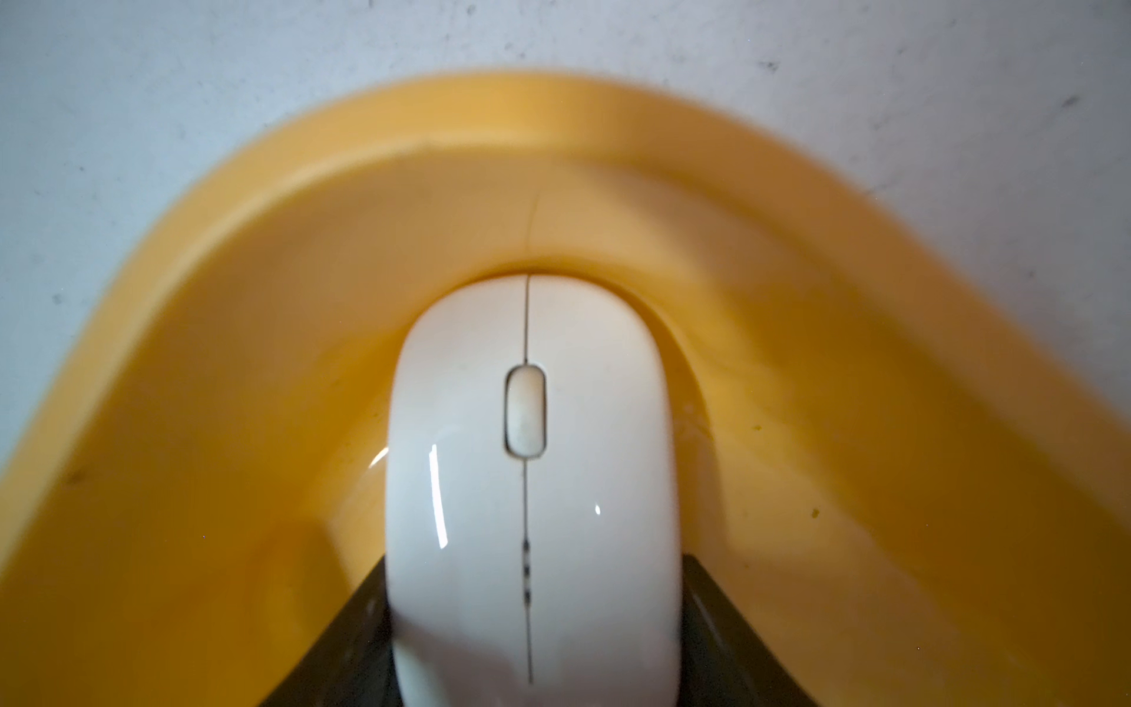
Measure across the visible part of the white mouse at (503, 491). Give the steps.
True size ~ 5.4 cm
Endpoints: (386, 491), (675, 491)
Size in the image = 675 - 386 = 289 px
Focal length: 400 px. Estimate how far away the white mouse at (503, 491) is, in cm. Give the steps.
Distance = focal length * true size / size in the image = 400 * 5.4 / 289 = 7.5 cm
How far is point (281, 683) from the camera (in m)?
0.06
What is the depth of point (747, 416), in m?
0.09
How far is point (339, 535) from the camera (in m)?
0.11
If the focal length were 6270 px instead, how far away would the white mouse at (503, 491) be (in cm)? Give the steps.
Distance = focal length * true size / size in the image = 6270 * 5.4 / 289 = 117.2 cm
